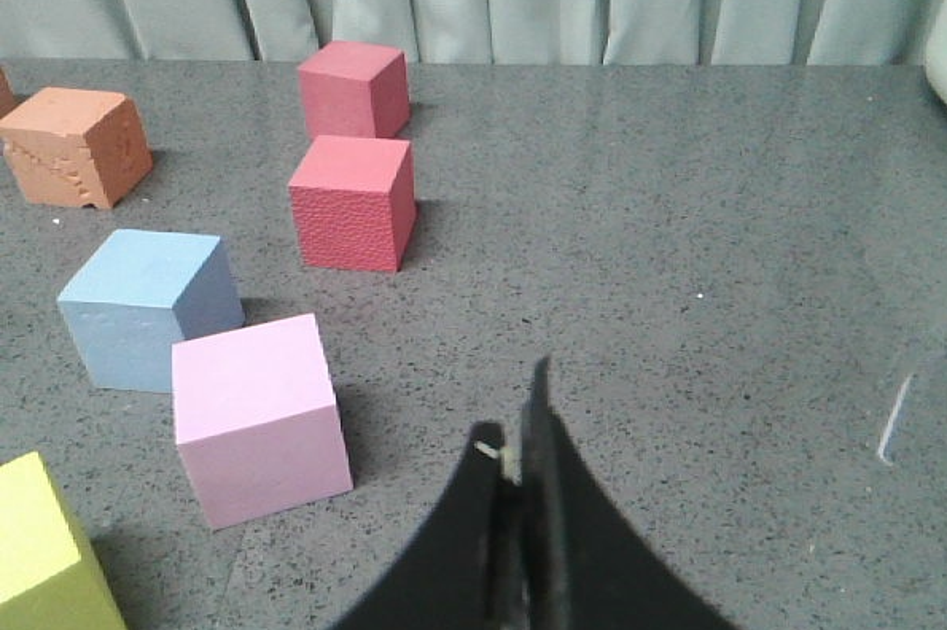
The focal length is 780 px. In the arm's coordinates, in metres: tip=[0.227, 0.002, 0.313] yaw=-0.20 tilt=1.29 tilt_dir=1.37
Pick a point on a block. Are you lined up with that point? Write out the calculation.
Block: at (150, 291)
Spot straight below the gripper: below the picture
Offset right in the picture: about -0.179 m
Offset up in the picture: about 0.224 m
Picture right, in the arm's axes = (cos(yaw), sin(yaw)) = (cos(-0.20), sin(-0.20)) = (0.980, -0.199)
Picture up, in the arm's axes = (-sin(yaw), cos(yaw)) = (0.199, 0.980)
Move = offset right * picture right + offset up * picture up = -0.179 * (0.980, -0.199) + 0.224 * (0.199, 0.980) = (-0.131, 0.255) m
New position = tip + move = (0.227, 0.002) + (-0.131, 0.255) = (0.096, 0.257) m
Length of the move = sqrt((-0.131)^2 + 0.255^2) = 0.287 m
Lined up (within 0.02 m)? 0.287 >= 0.02, so no
